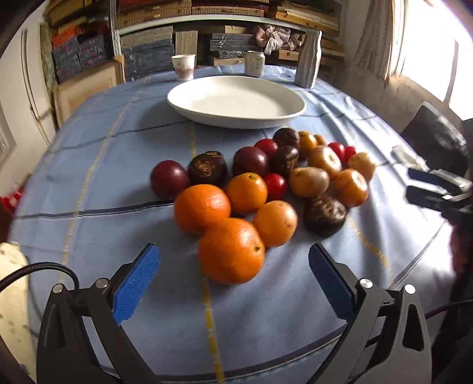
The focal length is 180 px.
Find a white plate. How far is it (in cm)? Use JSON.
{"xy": [229, 102], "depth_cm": 33.0}
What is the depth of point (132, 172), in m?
0.203
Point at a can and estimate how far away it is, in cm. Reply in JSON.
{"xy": [253, 59], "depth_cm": 45.3}
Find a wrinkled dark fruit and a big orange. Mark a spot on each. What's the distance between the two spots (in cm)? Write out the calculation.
Wrinkled dark fruit: at (207, 168), depth ≈ 18.2 cm
Big orange: at (230, 245), depth ≈ 10.5 cm
Gap in the image plane ≈ 6.2 cm
Depth gap = 18.2 − 10.5 = 7.7 cm
Straight-line distance = √(gap in the image plane² + depth gap²) = √(6.2² + 7.7²) = 9.9 cm
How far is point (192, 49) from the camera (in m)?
1.006
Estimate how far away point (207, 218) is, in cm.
12.6
